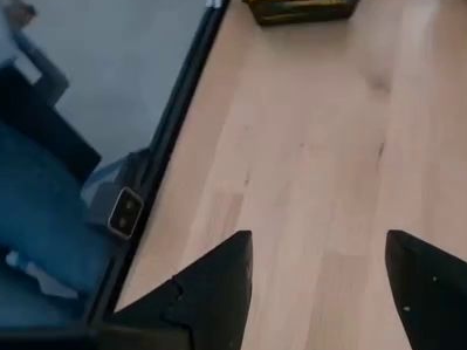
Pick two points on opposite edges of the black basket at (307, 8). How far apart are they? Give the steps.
True size: about 14.3 cm
Opposite edges: (244, 0), (358, 0)
Size in pixels = 358 - 244 = 114 px
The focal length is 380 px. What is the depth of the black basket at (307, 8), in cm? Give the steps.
Depth = focal length * true size / size in pixels = 380 * 14.3 / 114 = 47.7 cm
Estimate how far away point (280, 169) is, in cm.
42.6
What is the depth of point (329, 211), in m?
0.40
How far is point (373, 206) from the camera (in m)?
0.40
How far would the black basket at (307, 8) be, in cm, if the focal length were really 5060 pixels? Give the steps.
Depth = focal length * true size / size in pixels = 5060 * 14.3 / 114 = 634.7 cm
